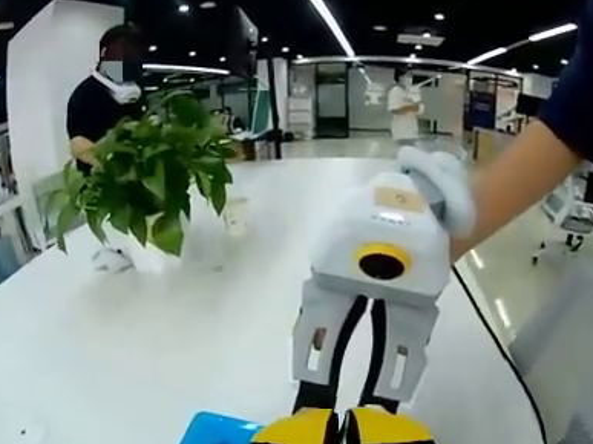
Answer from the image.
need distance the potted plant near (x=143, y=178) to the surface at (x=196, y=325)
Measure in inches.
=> 9.5in.
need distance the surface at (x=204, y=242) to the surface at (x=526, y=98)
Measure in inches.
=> 190.3in.
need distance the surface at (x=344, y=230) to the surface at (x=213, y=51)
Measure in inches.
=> 219.6in.
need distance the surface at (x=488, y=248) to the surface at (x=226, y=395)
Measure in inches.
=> 96.3in.
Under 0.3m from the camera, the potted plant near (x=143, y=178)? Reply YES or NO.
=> NO.
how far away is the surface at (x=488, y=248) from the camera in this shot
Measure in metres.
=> 2.200m.
